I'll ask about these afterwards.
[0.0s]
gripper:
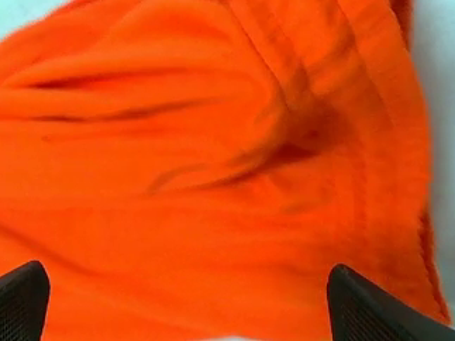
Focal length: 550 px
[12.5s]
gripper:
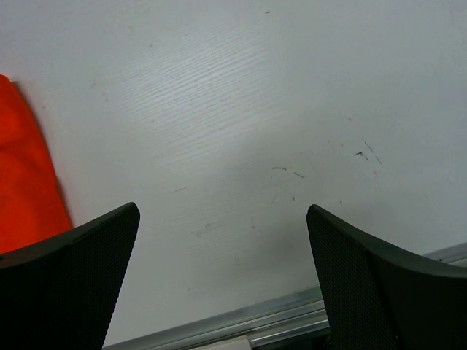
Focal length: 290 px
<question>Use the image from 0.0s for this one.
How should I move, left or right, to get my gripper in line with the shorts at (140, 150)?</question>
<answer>Left</answer>
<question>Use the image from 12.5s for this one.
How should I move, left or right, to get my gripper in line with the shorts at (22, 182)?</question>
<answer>Left</answer>
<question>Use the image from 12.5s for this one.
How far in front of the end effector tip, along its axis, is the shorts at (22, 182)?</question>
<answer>11.2 cm</answer>
